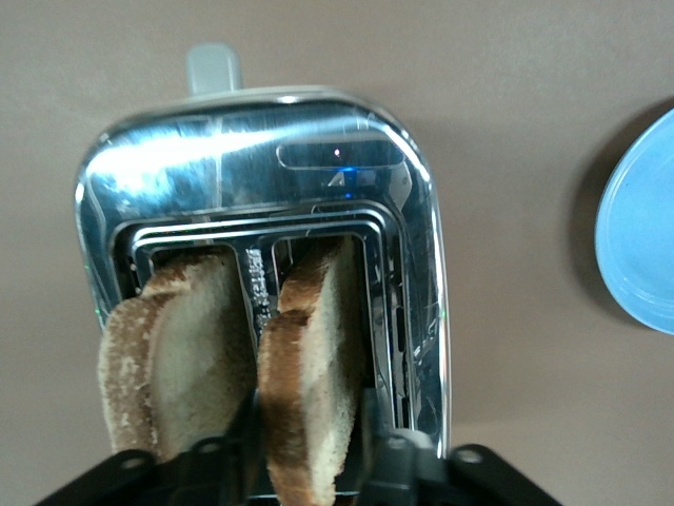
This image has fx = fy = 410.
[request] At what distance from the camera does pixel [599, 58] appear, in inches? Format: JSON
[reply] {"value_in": 11.7}
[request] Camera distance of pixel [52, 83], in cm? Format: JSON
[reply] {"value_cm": 32.2}
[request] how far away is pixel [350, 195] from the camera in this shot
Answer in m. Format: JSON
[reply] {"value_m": 0.154}
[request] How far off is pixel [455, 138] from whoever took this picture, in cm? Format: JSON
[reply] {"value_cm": 32.0}
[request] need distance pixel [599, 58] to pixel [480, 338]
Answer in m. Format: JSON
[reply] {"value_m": 0.240}
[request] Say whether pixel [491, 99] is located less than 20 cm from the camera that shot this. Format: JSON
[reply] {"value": false}
